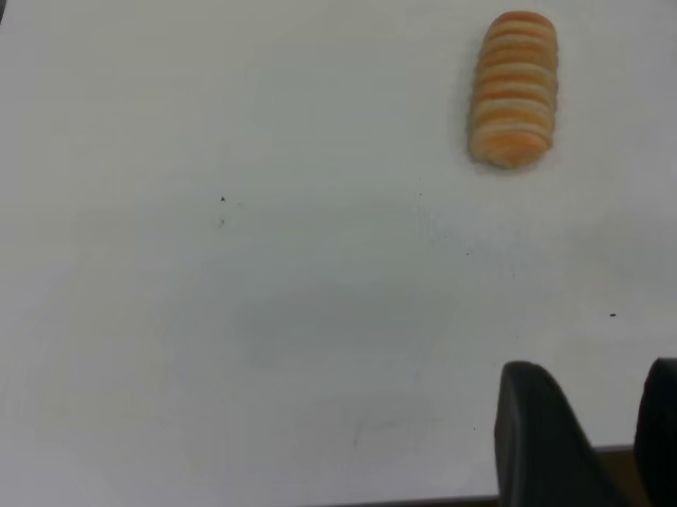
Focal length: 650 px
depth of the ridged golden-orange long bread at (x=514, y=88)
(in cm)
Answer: 49.2 centimeters.
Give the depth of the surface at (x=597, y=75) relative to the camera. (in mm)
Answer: 549 millimeters.
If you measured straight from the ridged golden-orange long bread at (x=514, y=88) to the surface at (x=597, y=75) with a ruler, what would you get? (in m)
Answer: 0.104 meters.
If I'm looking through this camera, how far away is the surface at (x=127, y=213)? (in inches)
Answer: 19.8 inches.
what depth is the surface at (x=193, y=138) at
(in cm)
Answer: 53.3 centimeters.
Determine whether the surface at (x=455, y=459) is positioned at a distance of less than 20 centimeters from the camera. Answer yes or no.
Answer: No.
